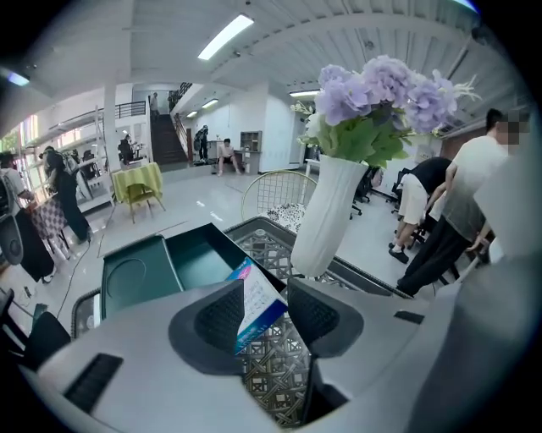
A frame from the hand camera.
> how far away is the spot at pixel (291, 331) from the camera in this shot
0.17 m.
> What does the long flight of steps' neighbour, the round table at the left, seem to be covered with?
It seems to be covered with a yellow-green cloth.
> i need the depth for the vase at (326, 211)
0.19 m.
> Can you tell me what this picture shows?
A gripper reaches over a patterned tray holding a green box and a vase of purple flowers, in a bright, spacious room with several people.
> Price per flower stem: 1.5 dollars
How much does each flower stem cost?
Each flower stem costs 1.5 dollars.
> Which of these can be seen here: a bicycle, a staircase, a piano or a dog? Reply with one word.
Staircase
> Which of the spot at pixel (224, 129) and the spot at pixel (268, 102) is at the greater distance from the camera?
The spot at pixel (224, 129).
